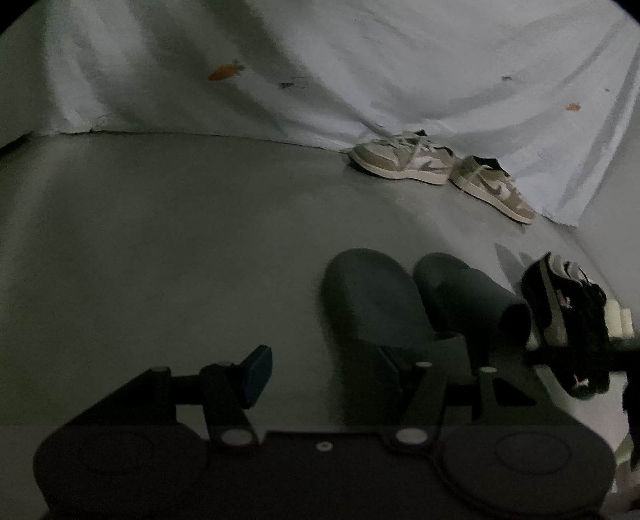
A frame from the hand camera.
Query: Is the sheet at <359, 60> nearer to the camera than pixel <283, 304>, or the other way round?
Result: pixel <283, 304>
